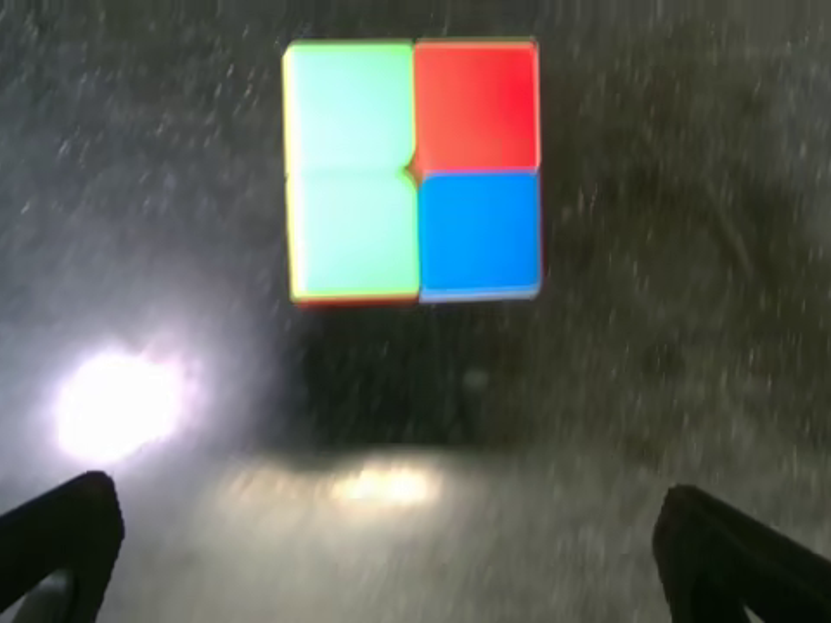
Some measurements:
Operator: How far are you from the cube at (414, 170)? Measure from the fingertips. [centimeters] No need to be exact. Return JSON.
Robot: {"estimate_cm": 6}
